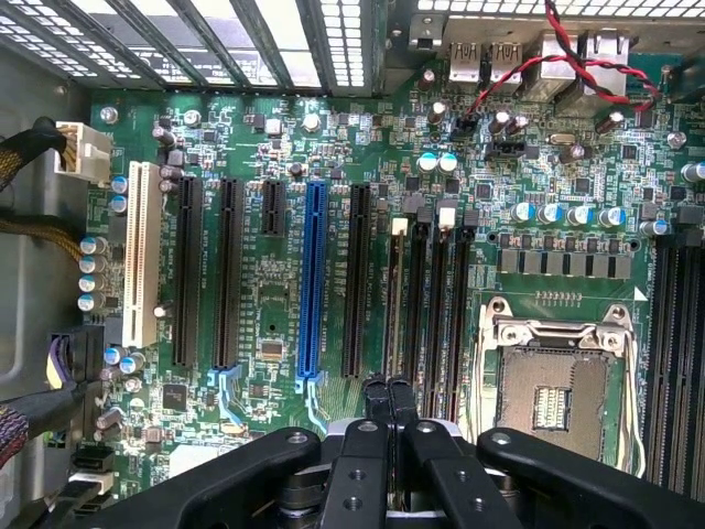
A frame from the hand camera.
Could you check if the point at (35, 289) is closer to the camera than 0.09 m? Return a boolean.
False

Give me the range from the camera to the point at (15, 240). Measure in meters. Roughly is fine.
It's about 0.18 m away.

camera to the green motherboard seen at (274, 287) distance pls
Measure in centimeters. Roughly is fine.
About 21 cm from the camera.

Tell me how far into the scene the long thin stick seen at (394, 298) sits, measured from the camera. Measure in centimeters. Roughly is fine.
It's 21 cm away.

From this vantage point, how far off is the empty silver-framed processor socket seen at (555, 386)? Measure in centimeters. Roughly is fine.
I'd say 20 cm.

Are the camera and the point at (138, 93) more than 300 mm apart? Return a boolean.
False

